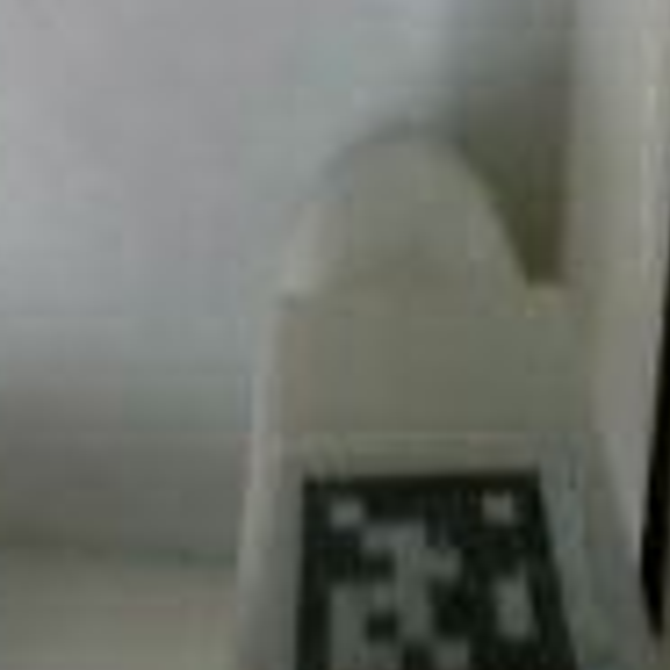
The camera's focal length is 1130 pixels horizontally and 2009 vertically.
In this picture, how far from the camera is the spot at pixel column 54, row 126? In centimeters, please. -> 14.4 centimeters
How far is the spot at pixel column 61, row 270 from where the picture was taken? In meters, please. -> 0.148 meters
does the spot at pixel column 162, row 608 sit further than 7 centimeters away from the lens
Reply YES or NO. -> YES
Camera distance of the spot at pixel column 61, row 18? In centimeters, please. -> 14.1 centimeters
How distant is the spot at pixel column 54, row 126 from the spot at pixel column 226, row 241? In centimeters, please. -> 2.3 centimeters
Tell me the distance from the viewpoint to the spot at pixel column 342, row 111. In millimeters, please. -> 142 millimeters
